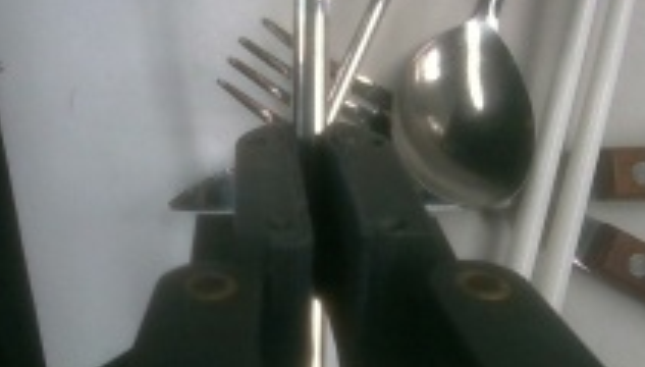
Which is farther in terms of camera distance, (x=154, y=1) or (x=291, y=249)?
(x=154, y=1)

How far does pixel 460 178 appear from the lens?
153mm

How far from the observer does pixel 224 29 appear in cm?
16.4

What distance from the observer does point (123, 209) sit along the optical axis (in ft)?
0.53

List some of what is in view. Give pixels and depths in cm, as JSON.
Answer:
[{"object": "fork", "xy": [270, 87], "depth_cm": 16.2}]

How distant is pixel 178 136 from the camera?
0.533ft

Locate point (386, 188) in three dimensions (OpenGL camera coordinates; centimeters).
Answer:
(0.8, 0.0, -8.4)

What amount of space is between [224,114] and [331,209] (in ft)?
0.27

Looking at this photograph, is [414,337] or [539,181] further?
[539,181]

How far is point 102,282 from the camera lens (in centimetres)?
16.0

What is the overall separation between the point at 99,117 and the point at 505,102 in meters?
0.10

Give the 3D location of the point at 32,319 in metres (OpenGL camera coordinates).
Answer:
(-0.070, -0.033, -0.157)

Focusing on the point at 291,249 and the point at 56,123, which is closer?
the point at 291,249

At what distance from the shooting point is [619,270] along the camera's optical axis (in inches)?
6.99

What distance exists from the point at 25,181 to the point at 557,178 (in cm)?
13.4

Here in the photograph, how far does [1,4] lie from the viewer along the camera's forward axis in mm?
153

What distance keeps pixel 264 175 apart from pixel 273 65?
77mm

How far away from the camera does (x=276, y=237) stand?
0.08 meters
